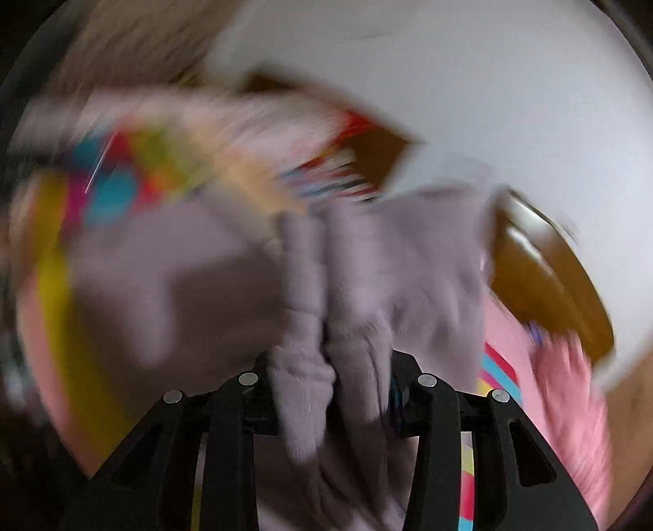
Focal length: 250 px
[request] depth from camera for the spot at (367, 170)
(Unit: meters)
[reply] about 1.49 m
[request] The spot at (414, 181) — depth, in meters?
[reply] about 1.42 m
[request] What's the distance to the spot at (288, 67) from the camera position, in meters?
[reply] about 1.41 m
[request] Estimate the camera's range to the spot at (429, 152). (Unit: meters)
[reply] about 1.31 m
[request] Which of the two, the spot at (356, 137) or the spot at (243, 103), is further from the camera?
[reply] the spot at (356, 137)
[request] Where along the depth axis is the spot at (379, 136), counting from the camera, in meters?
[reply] about 1.37 m
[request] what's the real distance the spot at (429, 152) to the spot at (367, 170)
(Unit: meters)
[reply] about 0.41 m
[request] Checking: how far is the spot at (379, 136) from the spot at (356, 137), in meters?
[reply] about 0.15 m
